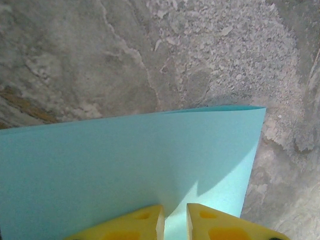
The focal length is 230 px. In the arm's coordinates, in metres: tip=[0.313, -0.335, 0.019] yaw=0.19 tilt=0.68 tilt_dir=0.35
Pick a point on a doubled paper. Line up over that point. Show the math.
Doubled paper: at (114, 165)
Going straight down, the gripper lands at: (170, 214)
Error right in the picture ≈ -0.022 m
Error up in the picture ≈ 0.030 m
Picture right, in the arm's axes = (cos(yaw), sin(yaw)) = (cos(0.19), sin(0.19)) = (0.982, 0.189)
Picture up, in the arm's axes = (-sin(yaw), cos(yaw)) = (-0.189, 0.982)
Move = error right × picture right + error up × picture up = -0.022 × (0.982, 0.189) + 0.030 × (-0.189, 0.982) = (-0.027, 0.025) m
Goal = tip + move = (0.313, -0.335) + (-0.027, 0.025) = (0.286, -0.310) m
Distance to move = √((-0.027)² + 0.025²) = 0.037 m
Already lined up (within 0.02 m)? 0.037 ≥ 0.02, so no
